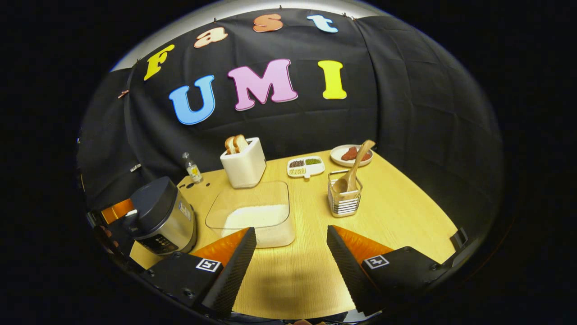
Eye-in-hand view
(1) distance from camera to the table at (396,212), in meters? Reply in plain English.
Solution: From the lens, the table at (396,212) is about 0.310 meters away.
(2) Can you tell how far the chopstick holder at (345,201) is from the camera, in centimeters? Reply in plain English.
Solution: The camera sees the chopstick holder at (345,201) at a depth of 33.4 centimeters.
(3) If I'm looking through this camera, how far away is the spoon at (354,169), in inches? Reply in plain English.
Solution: The range from the camera to the spoon at (354,169) is 13.5 inches.
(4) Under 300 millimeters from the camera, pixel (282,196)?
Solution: no
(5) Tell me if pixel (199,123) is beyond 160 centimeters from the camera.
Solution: no
